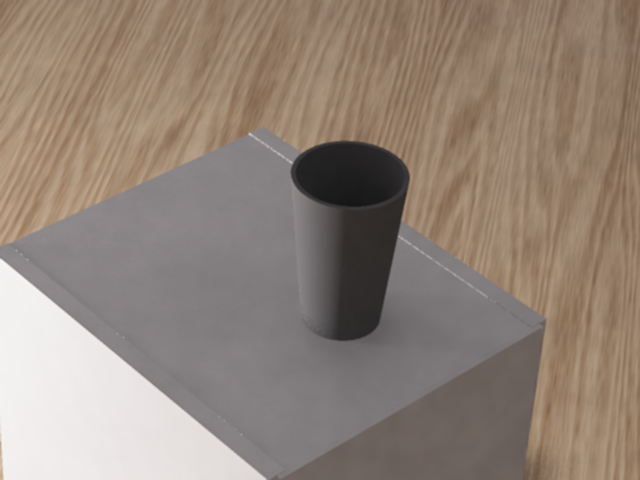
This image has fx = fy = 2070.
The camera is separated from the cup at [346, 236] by 1.24 meters.
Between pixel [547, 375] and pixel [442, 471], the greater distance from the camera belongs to pixel [547, 375].
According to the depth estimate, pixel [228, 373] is 1.27 meters from the camera.
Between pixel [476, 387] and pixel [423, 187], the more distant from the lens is pixel [423, 187].
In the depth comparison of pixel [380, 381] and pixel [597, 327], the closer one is pixel [380, 381].
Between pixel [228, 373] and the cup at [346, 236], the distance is 0.11 meters.
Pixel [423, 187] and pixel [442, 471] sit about 1.12 meters from each other.
